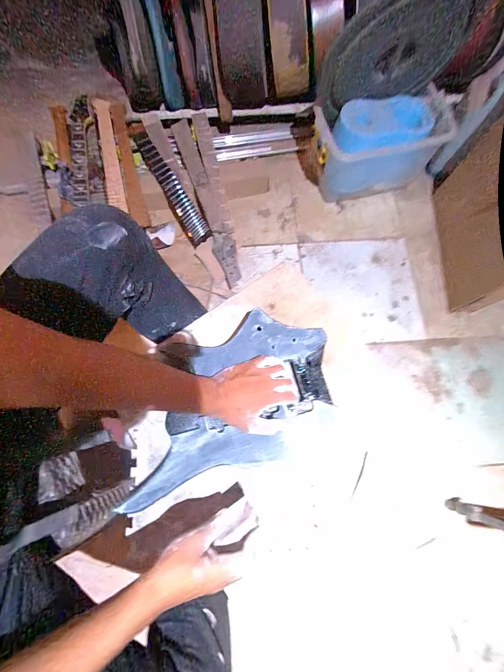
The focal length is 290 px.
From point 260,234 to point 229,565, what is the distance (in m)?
0.975

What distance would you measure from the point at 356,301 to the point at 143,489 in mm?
840

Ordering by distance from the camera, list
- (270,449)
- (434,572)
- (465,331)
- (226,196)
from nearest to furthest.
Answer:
(270,449), (434,572), (465,331), (226,196)

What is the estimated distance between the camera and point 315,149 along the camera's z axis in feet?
3.519

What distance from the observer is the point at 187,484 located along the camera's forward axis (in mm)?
484

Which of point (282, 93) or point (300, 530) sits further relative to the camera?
point (282, 93)

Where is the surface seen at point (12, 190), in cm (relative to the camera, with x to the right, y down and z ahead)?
(-88.0, -53.4, 105.3)

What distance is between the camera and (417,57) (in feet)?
2.714

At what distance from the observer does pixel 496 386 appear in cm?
92.8

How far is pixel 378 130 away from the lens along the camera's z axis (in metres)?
0.937

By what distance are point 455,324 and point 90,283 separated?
1.062m

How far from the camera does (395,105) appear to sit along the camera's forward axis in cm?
93.8

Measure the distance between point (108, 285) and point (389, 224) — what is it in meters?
1.063

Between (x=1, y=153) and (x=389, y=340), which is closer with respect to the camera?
(x=389, y=340)

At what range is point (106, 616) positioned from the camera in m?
0.296

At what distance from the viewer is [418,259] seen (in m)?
1.033

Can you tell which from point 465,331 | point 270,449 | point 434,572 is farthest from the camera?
point 465,331

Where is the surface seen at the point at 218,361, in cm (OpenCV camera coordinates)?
(-5.8, 4.5, 50.1)

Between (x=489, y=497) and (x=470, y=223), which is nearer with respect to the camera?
(x=489, y=497)

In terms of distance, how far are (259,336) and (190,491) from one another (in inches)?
11.17

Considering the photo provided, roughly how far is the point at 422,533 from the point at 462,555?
0.107 metres

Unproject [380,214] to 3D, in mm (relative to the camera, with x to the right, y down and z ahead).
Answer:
(490, -462, 1091)

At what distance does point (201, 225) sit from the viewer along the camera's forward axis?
3.437ft
